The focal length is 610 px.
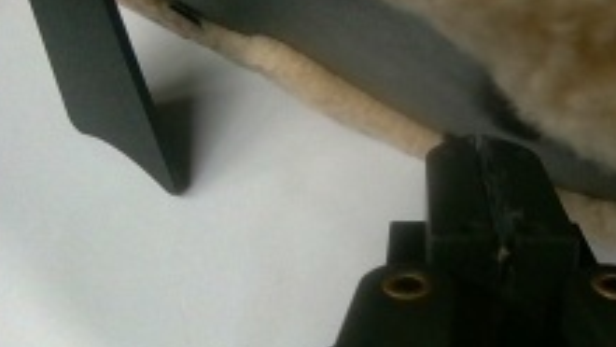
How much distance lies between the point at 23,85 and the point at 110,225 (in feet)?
0.232

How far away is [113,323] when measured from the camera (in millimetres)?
164

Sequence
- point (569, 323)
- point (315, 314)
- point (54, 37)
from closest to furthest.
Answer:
1. point (569, 323)
2. point (315, 314)
3. point (54, 37)

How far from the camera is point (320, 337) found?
144 mm

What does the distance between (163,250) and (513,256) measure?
0.116 metres

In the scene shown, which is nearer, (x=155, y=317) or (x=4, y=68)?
(x=155, y=317)

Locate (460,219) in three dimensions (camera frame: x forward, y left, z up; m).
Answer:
(0.078, -0.020, -0.006)

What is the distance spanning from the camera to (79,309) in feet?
0.557

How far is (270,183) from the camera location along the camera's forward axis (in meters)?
0.169

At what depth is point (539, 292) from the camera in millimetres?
73

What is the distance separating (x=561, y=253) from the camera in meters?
0.071

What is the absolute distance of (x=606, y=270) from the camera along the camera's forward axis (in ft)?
0.233

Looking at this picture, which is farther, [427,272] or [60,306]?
[60,306]

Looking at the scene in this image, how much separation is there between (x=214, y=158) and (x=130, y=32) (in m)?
0.066

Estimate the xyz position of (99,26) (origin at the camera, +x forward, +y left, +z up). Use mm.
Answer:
(139, 43, 31)

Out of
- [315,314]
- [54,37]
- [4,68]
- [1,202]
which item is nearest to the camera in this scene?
[315,314]

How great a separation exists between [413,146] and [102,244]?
3.48 inches

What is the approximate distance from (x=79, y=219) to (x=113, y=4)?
76 mm

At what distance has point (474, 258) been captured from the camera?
0.075 m

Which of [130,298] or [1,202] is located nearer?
[130,298]

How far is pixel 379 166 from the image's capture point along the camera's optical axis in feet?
0.526

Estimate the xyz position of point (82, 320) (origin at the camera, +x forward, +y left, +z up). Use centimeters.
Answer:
(16.8, 5.6, -3.7)

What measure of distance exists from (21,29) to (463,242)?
208 millimetres
